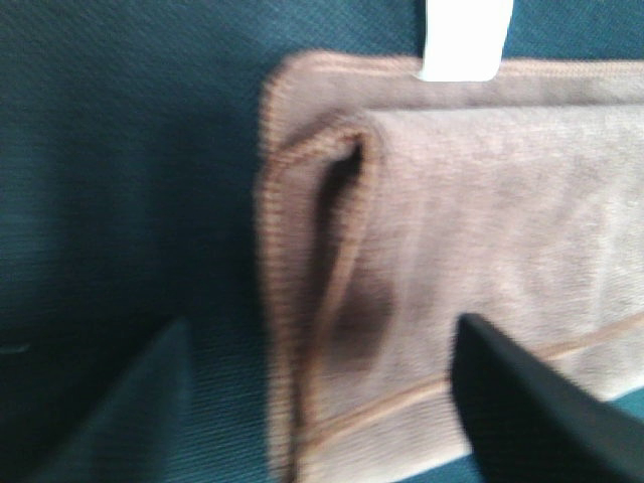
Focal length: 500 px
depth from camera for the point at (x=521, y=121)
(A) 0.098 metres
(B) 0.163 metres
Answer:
B
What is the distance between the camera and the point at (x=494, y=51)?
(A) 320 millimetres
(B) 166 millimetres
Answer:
B
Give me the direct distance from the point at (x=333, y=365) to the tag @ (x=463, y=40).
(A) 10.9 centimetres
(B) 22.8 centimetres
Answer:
A
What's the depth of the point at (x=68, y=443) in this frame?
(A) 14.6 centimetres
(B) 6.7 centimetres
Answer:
B
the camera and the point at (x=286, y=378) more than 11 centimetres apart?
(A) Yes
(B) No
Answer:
A
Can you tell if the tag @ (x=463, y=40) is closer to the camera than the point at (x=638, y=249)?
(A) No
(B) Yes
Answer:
B
